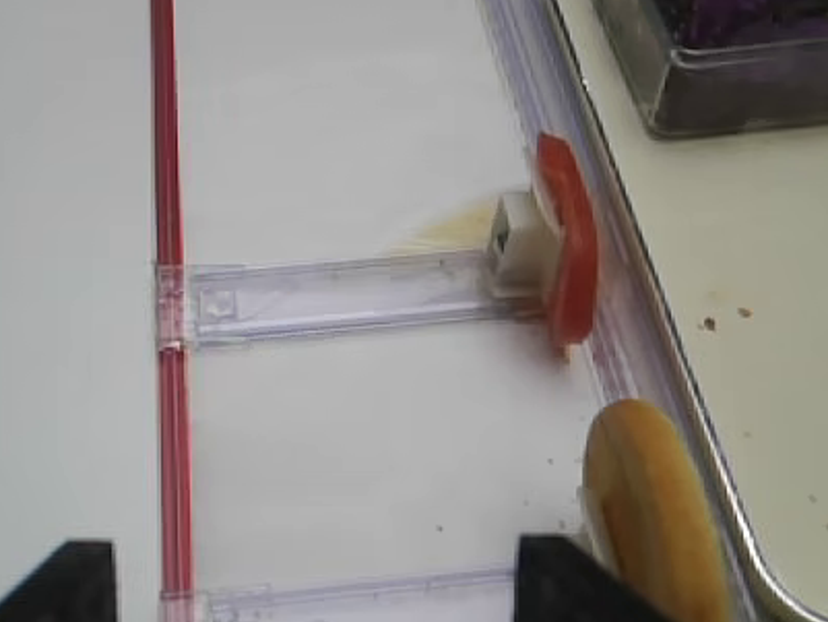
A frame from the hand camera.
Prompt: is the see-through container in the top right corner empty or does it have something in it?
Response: it has something dark purple in it

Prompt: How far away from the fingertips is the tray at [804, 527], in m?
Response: 0.259 m

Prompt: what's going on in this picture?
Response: a close view of a white surface with clear plastic strips and a long coloured line, a white block with a curved piece on it, a rounded tan object, and a metal rim with part of a container beyond it.

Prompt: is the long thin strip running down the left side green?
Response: no, it's red

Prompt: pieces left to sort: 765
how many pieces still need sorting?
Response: 765 pieces

